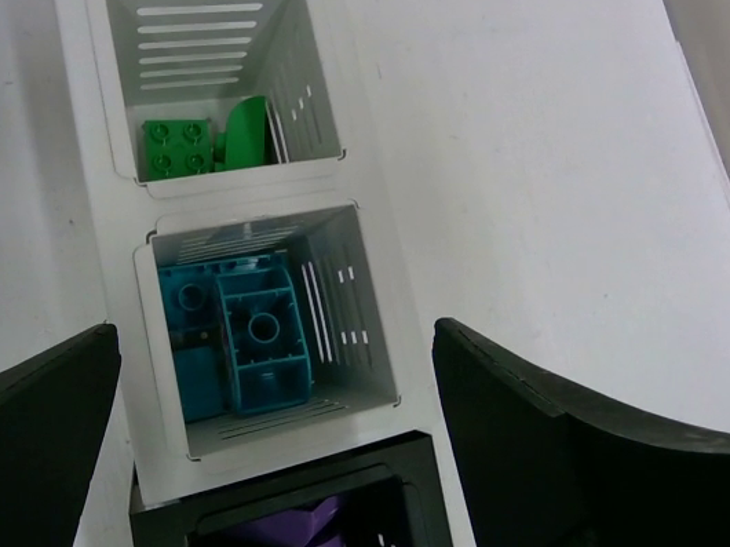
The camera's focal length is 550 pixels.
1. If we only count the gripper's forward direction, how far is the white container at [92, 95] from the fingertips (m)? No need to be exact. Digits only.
0.08
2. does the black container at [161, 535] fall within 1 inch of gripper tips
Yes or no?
No.
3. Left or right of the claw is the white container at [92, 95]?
left
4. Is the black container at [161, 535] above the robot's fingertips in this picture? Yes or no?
No.
